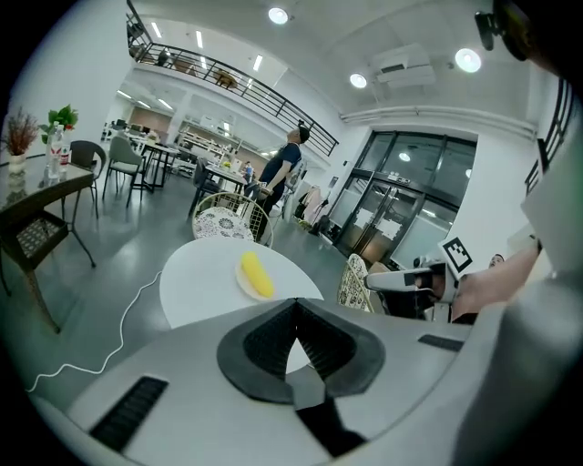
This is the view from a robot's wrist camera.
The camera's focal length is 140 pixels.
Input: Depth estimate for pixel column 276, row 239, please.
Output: about 2.88 m
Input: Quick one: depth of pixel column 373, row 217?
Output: about 3.85 m
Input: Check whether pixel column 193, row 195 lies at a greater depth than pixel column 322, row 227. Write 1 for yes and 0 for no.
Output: 0
